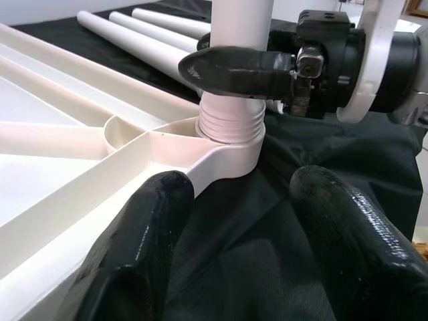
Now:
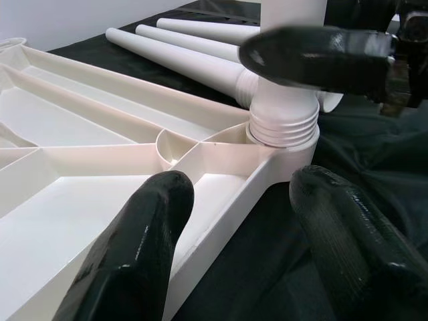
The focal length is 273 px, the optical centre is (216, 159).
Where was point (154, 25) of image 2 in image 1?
[130, 14]
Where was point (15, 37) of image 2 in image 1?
out of view
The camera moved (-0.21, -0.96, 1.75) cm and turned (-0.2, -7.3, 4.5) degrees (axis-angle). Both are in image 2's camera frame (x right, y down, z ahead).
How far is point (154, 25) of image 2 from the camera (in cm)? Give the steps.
Same point in image 1: (130, 14)
Lens distortion: small
Corrected for the turn = (130, 14) rotated by (0.2, 7.3, -4.5) degrees = (156, 23)
Parallax in x = 156 - 154 = 2 px, too small to triangulate
Depth by eye ≈ 48.8 cm
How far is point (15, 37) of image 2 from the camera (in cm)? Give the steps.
Same point in image 1: out of view, so can't triangulate
Depth by eye ≈ 39.8 cm
